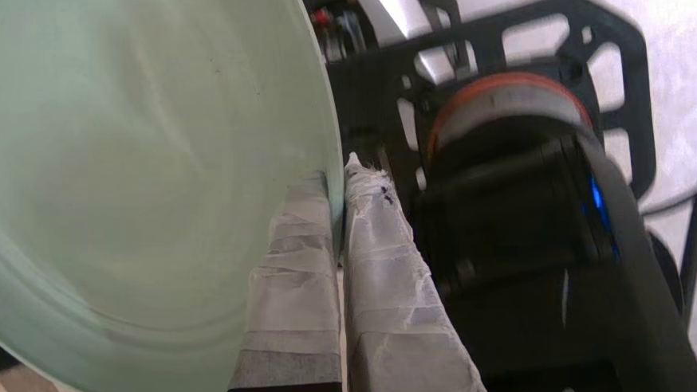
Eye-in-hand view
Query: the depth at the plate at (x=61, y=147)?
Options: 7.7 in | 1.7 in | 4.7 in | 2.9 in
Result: 7.7 in
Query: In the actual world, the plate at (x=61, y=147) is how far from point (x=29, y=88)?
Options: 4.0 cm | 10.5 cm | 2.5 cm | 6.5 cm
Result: 2.5 cm
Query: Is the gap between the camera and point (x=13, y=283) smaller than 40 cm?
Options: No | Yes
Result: Yes
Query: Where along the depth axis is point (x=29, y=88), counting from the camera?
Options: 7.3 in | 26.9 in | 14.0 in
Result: 7.3 in
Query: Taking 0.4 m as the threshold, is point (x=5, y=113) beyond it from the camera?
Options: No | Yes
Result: No
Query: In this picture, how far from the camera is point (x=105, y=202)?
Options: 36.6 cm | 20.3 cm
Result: 20.3 cm
